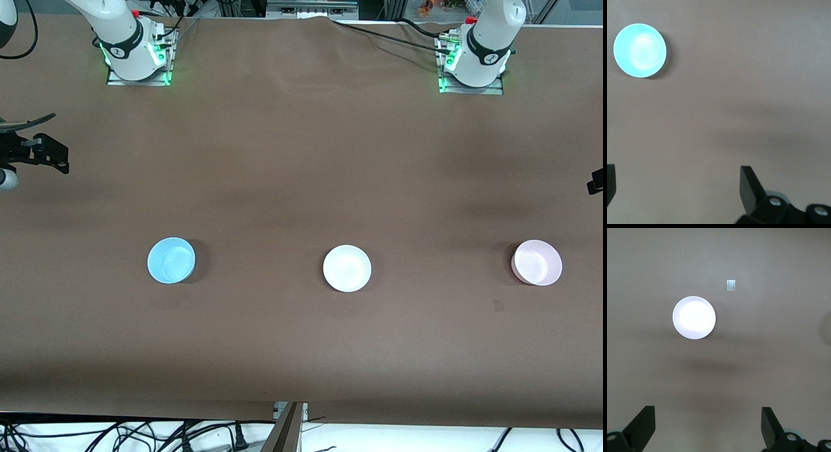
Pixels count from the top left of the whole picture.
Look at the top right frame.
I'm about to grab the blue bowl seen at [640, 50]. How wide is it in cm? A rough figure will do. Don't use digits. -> twelve centimetres
